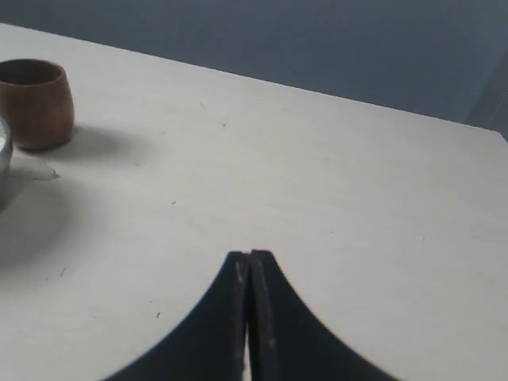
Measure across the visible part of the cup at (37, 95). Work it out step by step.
True size ~ 9.4 cm
Edge pixels: (37, 59), (37, 149)
Apparent size = 149 - 59 = 90 px
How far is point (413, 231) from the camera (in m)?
0.415
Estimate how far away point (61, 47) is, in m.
0.629
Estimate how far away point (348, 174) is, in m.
0.480
